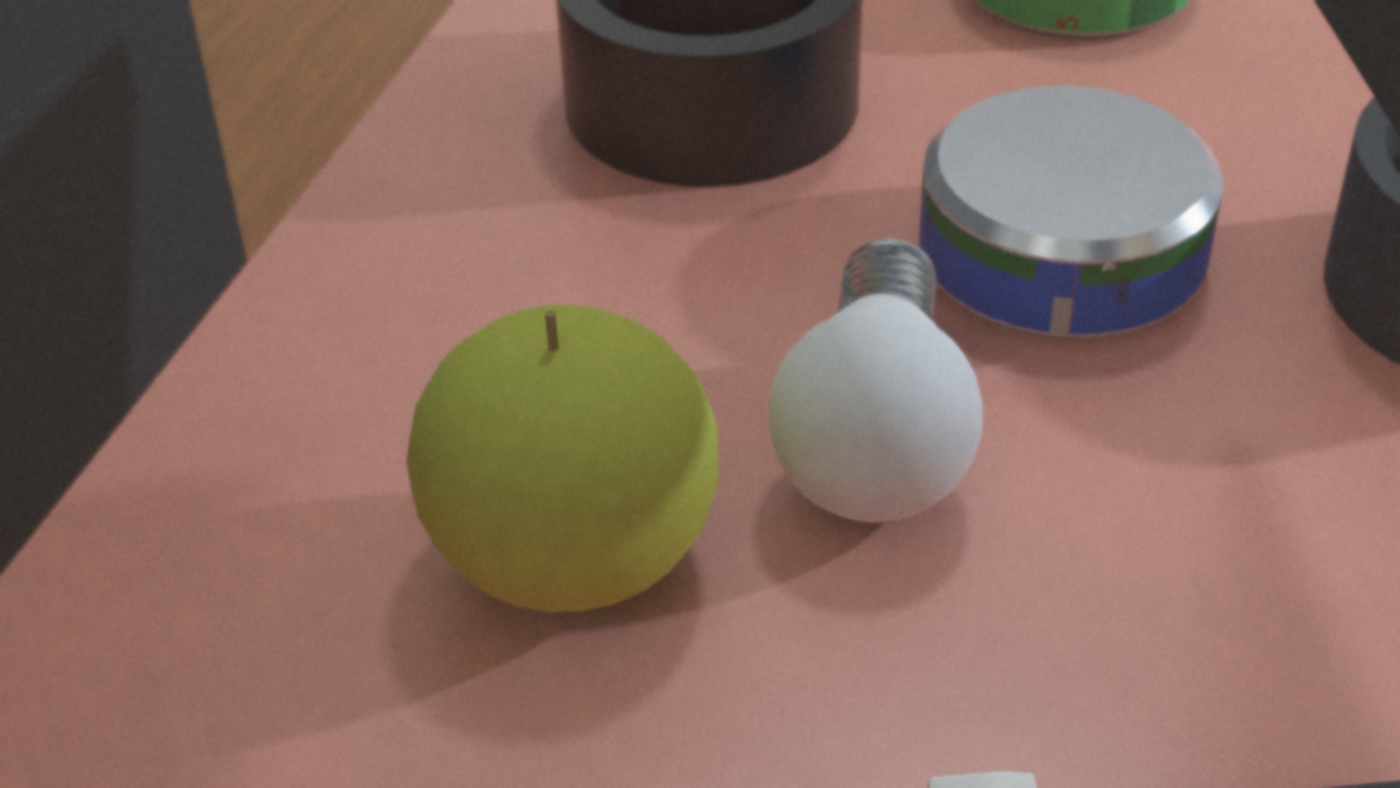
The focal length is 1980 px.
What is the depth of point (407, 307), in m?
0.58
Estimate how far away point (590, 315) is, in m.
0.47
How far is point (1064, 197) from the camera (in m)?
0.55
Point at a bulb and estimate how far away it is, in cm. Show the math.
Position in the image: (877, 395)
Endpoints: (769, 425), (960, 352)
Size in pixels = √((960 − 769)² + (425 − 352)²) = 204 px
Actual size ≈ 5.0 cm
Distance = focal length × actual size ÷ size in pixels = 1980 × 5.0 ÷ 204 = 48.5 cm
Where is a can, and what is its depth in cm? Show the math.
Position in the image: (1069, 211)
Endpoints: (921, 198), (1216, 225)
Size in pixels = √((1216 − 921)² + (225 − 198)²) = 296 px
Actual size ≈ 8.2 cm
Distance = focal length × actual size ÷ size in pixels = 1980 × 8.2 ÷ 296 = 54.9 cm
